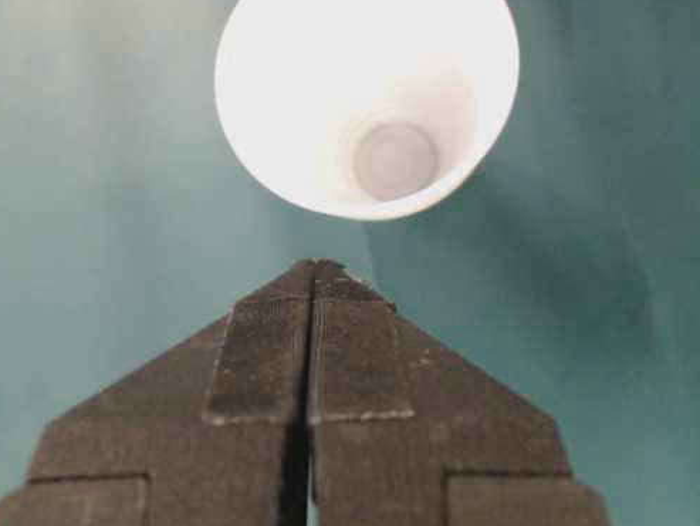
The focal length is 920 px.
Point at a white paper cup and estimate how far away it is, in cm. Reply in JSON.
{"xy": [369, 51], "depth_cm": 28.9}
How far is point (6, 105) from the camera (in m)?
0.340
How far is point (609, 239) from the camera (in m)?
0.294
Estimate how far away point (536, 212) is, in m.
0.300
